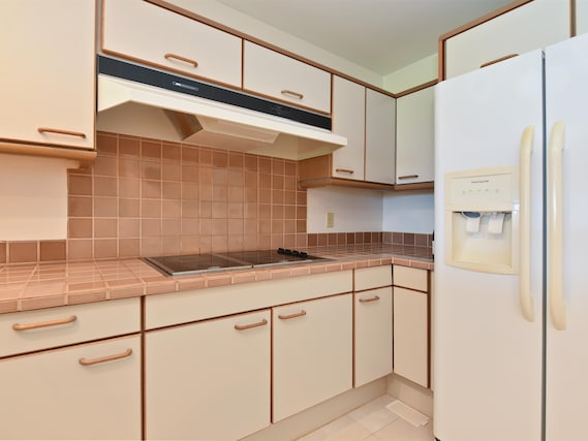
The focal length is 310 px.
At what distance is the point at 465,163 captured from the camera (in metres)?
1.30

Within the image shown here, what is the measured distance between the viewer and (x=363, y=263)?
1.70 m

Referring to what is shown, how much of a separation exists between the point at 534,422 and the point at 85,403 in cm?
153

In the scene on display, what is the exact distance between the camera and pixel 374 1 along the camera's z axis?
1790 mm

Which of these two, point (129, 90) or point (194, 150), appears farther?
point (194, 150)

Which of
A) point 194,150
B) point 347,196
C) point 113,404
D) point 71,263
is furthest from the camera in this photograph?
point 347,196

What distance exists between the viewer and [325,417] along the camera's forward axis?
167 cm

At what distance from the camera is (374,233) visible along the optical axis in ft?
8.73

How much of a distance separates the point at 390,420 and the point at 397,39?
2.37 metres

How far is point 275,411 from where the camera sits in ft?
4.57

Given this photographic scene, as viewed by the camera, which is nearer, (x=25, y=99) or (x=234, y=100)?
(x=25, y=99)

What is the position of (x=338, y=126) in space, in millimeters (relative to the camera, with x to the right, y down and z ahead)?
(280, -599, 1995)

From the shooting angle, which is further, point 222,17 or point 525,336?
point 222,17

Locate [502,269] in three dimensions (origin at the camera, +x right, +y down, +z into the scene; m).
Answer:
(0.78, 0.18, 1.20)

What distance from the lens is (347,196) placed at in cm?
247

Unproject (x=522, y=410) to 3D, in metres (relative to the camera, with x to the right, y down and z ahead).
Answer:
(0.83, 0.69, 1.17)

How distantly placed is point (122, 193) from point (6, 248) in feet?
1.66

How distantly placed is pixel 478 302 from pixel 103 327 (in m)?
1.38

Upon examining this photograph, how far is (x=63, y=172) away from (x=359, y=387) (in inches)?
75.1

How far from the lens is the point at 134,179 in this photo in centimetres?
156

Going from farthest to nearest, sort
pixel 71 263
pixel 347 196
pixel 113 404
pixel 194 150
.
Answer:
1. pixel 347 196
2. pixel 194 150
3. pixel 71 263
4. pixel 113 404

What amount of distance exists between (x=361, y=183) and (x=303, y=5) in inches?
44.4

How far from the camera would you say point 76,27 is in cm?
113
